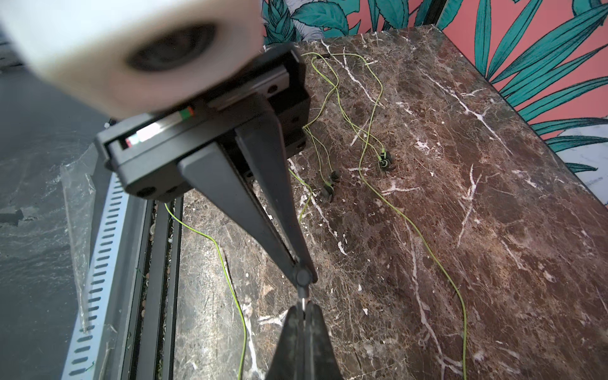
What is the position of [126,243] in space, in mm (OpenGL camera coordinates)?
(-273, -71, -333)

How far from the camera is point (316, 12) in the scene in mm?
590

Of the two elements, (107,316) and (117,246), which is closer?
(107,316)

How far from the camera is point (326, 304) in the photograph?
0.974ft

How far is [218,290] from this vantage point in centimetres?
30.5

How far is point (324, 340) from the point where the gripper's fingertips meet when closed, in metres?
0.03

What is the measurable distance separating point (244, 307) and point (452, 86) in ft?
2.03

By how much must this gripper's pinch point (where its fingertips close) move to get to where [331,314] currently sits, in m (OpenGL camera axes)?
(0.041, -0.102, -0.196)

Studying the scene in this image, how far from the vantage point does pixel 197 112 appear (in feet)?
0.32

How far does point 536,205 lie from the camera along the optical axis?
365mm

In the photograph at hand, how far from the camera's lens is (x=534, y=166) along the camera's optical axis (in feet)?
1.32

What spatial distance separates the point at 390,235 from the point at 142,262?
1.265 ft

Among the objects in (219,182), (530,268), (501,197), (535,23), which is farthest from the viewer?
(535,23)

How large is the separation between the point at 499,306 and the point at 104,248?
1.922ft

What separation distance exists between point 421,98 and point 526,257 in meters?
0.34

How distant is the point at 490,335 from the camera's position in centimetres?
28.0

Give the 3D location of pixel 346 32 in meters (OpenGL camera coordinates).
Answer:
(0.137, 0.460, -0.646)

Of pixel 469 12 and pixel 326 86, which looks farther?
pixel 469 12

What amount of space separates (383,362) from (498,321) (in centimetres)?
16.9

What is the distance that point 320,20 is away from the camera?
1.987 ft

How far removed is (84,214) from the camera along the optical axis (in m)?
0.35

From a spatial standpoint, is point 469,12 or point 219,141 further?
point 469,12

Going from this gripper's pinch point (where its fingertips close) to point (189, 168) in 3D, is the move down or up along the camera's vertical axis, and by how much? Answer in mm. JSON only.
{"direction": "up", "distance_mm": 61}

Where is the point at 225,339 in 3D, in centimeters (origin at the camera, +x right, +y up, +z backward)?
(-9.9, -17.5, -27.8)

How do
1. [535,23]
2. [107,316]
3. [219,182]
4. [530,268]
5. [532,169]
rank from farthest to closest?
[535,23]
[532,169]
[530,268]
[107,316]
[219,182]

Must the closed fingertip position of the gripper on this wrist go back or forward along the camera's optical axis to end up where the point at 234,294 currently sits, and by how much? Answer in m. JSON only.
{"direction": "forward", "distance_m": 0.205}

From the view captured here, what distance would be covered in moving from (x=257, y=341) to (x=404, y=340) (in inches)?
7.52
